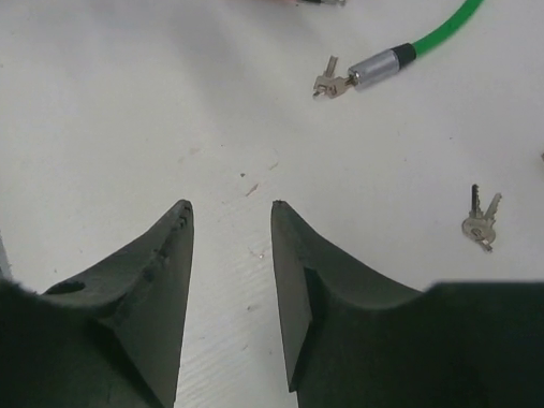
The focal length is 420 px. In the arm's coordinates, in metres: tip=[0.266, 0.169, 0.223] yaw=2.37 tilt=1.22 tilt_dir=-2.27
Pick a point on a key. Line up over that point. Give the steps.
Key: at (476, 227)
Spot straight below the gripper: (281, 262)
Error right in the image: about 0.154 m
Error up in the image: about 0.025 m
Image right, in the arm's axes = (cos(yaw), sin(yaw)) = (cos(2.37), sin(2.37)) = (-0.717, 0.697)
Image up, in the arm's axes = (-sin(yaw), cos(yaw)) = (-0.697, -0.717)
Move = error right * image right + error up * image up = 0.154 * (-0.717, 0.697) + 0.025 * (-0.697, -0.717) = (-0.128, 0.089) m
New position = tip + move = (0.266, 0.169) + (-0.128, 0.089) = (0.138, 0.258) m
Length of the move = sqrt((-0.128)^2 + 0.089^2) = 0.156 m
Already lined up (within 0.02 m)? 0.156 >= 0.02, so no
